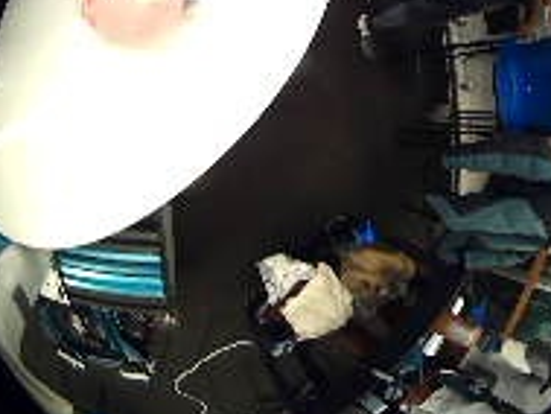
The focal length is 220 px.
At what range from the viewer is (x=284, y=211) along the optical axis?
1.195 meters

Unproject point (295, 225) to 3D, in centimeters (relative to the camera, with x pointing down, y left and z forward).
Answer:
(10.7, -11.0, 124.8)

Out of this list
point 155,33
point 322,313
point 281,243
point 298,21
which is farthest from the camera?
point 281,243

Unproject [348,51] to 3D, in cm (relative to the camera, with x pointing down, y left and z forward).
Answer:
(-89.3, -39.3, 99.1)

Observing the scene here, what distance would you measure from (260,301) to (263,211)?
54.4 cm

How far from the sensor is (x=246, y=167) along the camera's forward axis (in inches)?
41.52

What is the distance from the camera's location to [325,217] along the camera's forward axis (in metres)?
1.300

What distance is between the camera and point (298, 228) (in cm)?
126.3

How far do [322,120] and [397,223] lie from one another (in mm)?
1063

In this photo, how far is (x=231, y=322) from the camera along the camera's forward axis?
134.3 centimetres

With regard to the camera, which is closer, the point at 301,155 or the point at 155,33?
the point at 155,33

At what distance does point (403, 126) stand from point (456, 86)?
83.1cm

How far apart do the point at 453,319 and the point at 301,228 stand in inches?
34.07

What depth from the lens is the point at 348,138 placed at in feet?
3.873

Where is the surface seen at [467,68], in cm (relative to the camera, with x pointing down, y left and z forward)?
(-124.2, -183.7, 125.2)

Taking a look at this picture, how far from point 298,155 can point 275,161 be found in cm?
13.0

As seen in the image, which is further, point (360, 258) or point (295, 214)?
point (295, 214)

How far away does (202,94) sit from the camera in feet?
0.877

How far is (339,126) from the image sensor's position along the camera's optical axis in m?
1.139

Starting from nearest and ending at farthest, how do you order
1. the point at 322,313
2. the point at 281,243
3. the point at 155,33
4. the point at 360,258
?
the point at 155,33 → the point at 360,258 → the point at 322,313 → the point at 281,243

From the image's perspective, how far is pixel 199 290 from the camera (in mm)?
1200

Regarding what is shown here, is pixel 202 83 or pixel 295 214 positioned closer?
pixel 202 83

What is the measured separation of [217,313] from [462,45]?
2.072 m
